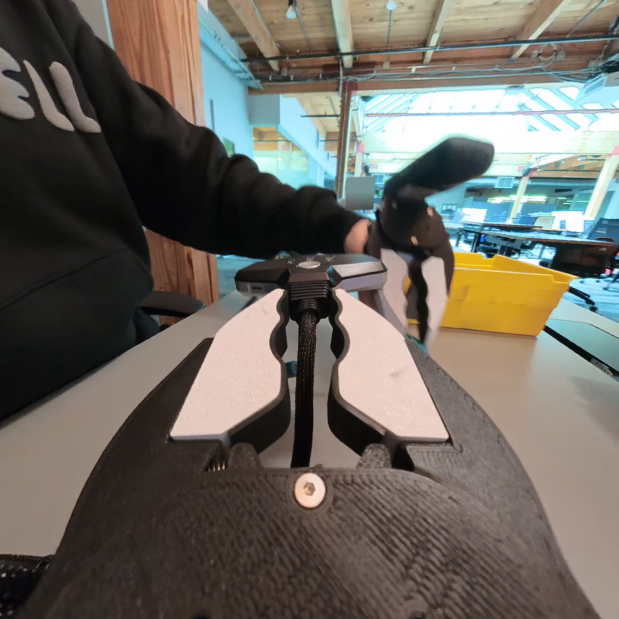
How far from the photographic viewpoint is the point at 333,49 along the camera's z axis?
4.22 meters

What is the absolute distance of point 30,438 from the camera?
194mm

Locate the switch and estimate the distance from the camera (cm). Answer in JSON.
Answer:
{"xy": [311, 269], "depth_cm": 15.5}

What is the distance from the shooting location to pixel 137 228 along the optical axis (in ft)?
1.11

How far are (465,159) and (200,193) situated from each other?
1.106 feet

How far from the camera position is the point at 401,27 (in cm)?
372.4

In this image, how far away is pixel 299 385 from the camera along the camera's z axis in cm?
10.8

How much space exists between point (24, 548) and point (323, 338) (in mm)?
303

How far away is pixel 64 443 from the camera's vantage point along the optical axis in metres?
0.19

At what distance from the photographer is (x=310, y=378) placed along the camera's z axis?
0.358 feet

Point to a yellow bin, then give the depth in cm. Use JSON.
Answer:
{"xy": [502, 294], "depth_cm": 39.6}

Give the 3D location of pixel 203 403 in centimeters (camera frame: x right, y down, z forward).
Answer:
(-2.9, 2.6, 7.1)

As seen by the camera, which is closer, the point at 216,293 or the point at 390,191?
the point at 390,191

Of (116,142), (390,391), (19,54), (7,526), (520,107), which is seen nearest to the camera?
(390,391)

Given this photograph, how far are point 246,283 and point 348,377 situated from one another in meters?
0.11

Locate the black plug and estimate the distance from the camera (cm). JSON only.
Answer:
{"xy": [309, 289], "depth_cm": 13.5}

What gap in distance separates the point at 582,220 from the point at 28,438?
6.87 meters

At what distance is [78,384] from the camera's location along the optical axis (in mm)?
252

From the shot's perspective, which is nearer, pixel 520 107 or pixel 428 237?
pixel 428 237

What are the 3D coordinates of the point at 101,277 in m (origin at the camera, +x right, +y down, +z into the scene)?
(-0.217, -0.034, 0.272)
